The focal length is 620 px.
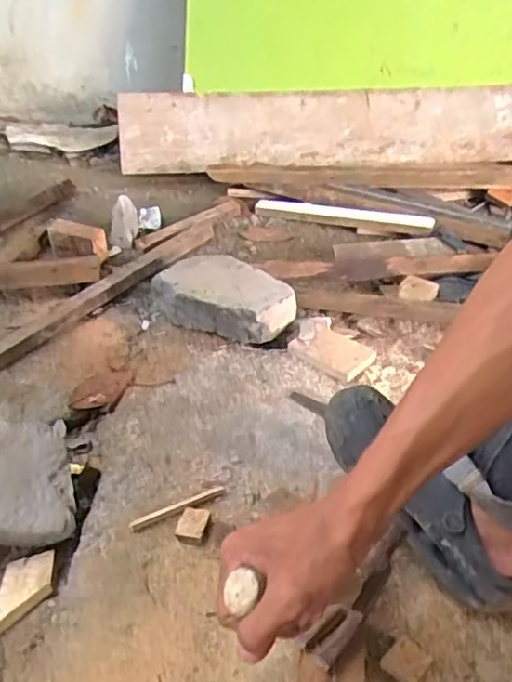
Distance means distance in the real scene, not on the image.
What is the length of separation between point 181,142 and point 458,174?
23.40 inches

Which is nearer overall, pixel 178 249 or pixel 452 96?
pixel 178 249

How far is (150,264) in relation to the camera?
3.558ft

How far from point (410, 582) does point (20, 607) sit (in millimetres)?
412

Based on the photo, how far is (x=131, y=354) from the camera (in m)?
0.963

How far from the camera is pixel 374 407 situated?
2.144 ft

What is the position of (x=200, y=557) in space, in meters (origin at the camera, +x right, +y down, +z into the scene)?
(-0.061, 0.235, 0.667)

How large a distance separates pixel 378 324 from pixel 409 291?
81mm

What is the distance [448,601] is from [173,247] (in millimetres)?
753

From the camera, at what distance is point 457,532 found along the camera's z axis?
0.605 metres

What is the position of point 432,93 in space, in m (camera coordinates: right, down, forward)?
(0.408, -0.572, 1.439)

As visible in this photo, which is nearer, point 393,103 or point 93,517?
point 93,517

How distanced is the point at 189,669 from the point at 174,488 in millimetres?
216

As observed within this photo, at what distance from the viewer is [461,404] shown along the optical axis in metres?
0.358

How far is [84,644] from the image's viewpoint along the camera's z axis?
23.71 inches

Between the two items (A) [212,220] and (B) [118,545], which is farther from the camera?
(A) [212,220]

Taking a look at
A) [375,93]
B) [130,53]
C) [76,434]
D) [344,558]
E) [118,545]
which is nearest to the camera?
[344,558]

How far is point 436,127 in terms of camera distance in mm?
1431

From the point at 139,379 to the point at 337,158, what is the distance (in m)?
0.766

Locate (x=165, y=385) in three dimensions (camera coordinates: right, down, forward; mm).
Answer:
(-129, 63, 885)

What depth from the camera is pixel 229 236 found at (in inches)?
47.17

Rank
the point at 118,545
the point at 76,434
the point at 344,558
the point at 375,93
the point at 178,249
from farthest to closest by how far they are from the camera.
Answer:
the point at 375,93
the point at 178,249
the point at 76,434
the point at 118,545
the point at 344,558

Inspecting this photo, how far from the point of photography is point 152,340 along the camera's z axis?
95.3cm
